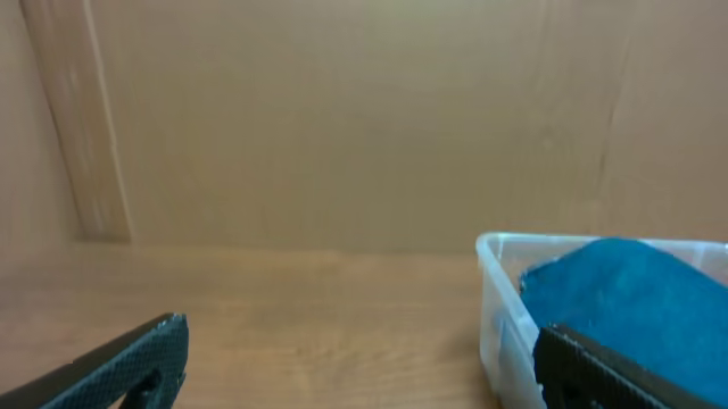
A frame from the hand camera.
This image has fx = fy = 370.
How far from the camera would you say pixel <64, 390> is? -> ~0.058 meters
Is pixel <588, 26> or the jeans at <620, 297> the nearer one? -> the jeans at <620, 297>
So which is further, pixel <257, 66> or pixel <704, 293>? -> pixel <257, 66>
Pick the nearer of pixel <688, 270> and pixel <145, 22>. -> pixel <688, 270>
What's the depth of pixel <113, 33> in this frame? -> ~0.567 meters
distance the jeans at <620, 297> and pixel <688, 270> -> ~0.070 meters
